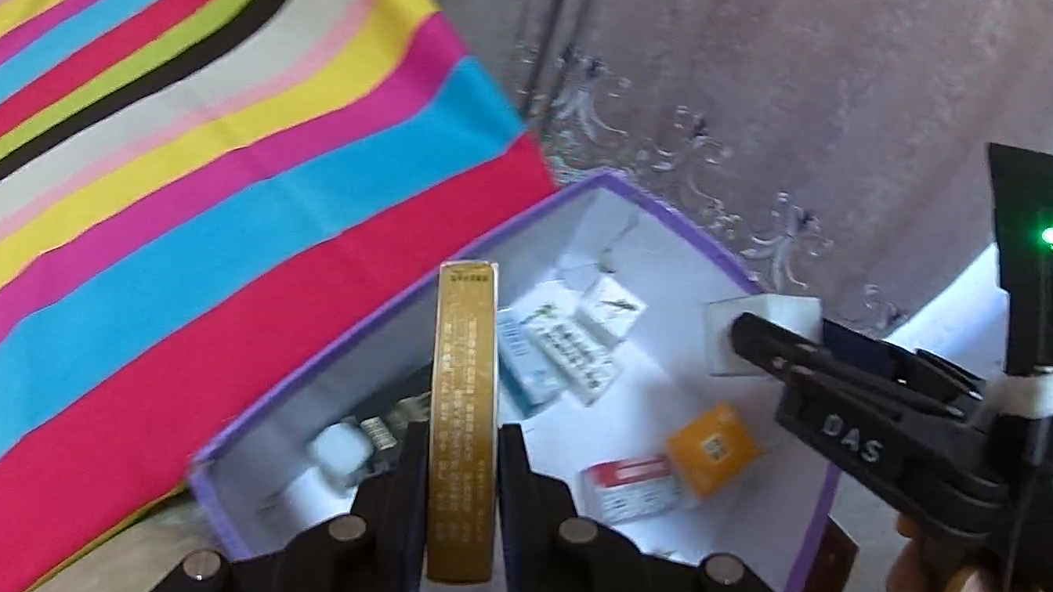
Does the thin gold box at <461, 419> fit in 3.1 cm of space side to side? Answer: yes
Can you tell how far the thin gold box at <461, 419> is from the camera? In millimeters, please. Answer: around 103 mm
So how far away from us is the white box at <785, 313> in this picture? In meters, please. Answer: around 0.172 m
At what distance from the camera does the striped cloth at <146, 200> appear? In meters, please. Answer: around 0.239 m
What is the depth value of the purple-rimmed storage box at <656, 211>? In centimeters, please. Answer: around 29.5 cm
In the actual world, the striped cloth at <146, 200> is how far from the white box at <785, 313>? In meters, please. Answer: around 0.342 m
